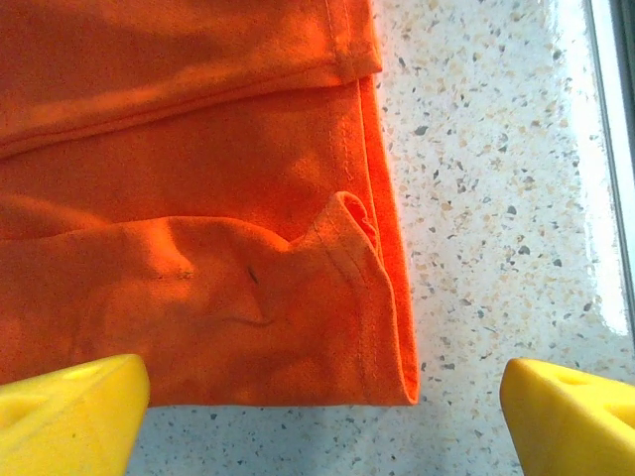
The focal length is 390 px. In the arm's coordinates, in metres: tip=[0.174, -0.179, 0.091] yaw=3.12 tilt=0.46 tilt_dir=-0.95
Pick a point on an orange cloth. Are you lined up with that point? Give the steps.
Orange cloth: pixel (199, 217)
Where the gripper would land: (368, 307)
Error right in the image ≈ -0.081 m
Error up in the image ≈ 0.033 m
Image right, in the arm's axes = (cos(yaw), sin(yaw)) = (cos(3.12), sin(3.12)) = (-1.000, 0.022)
Image up, in the arm's axes = (-sin(yaw), cos(yaw)) = (-0.022, -1.000)
Move = error right * image right + error up * image up = -0.081 * (-1.000, 0.022) + 0.033 * (-0.022, -1.000) = (0.080, -0.035) m
Target = tip + move = (0.174, -0.179) + (0.080, -0.035) = (0.254, -0.214) m
Length of the move = sqrt(0.080^2 + (-0.035)^2) = 0.087 m
Lined up (within 0.02 m)? 0.087 >= 0.02, so no
